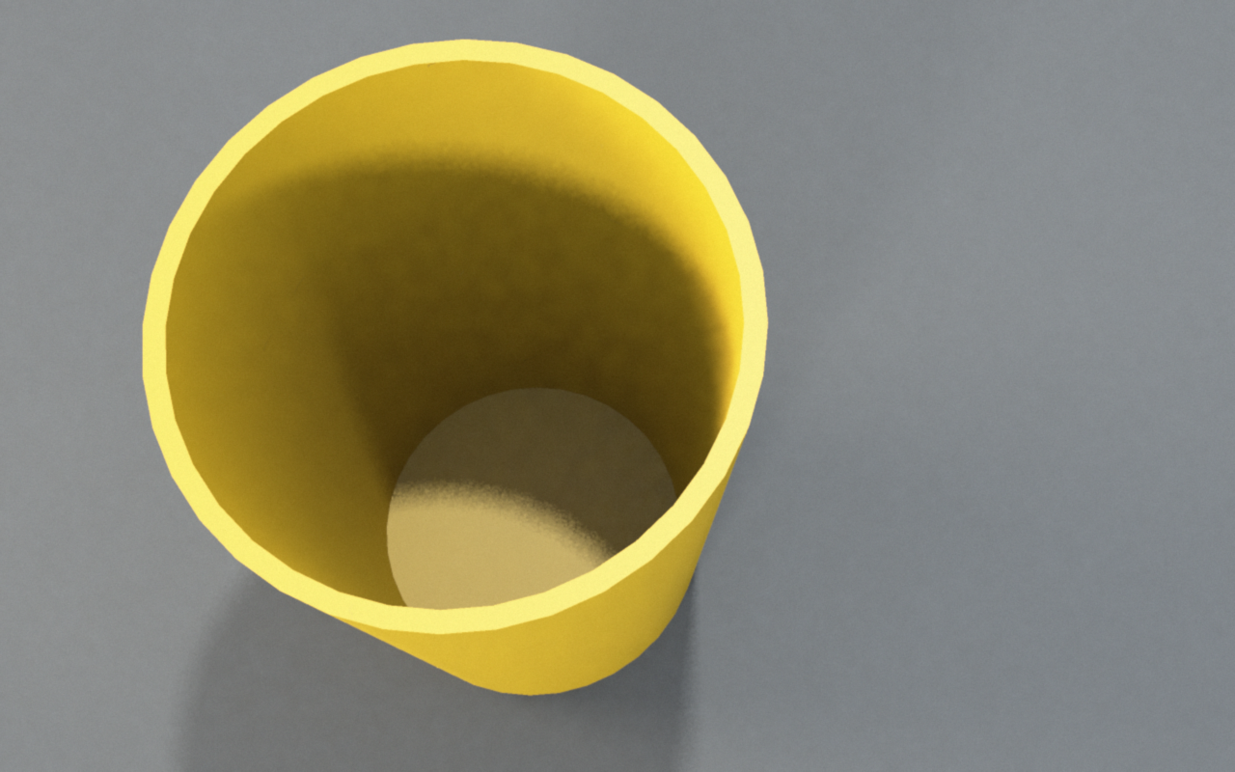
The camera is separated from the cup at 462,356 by 38cm.
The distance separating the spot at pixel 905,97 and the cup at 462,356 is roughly 10cm.
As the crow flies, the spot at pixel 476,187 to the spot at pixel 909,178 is 11cm.
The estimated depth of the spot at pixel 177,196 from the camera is 42cm.
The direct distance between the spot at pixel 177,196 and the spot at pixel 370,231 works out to 9cm.
